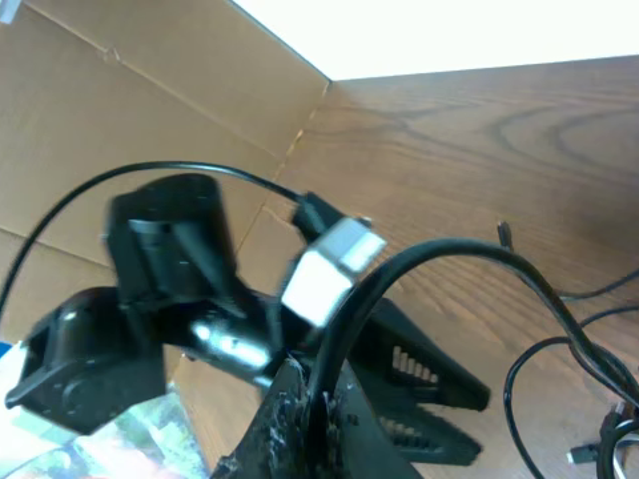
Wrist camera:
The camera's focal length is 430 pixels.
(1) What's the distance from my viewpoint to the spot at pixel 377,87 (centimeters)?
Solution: 84.8 centimeters
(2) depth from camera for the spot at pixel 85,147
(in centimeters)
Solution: 80.0 centimeters
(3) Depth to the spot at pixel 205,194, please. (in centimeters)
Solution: 24.8 centimeters
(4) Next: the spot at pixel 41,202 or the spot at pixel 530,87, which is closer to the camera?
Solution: The spot at pixel 530,87
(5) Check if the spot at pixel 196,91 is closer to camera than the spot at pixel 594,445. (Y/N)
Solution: N
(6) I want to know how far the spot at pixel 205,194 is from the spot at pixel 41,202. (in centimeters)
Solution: 71.4 centimeters
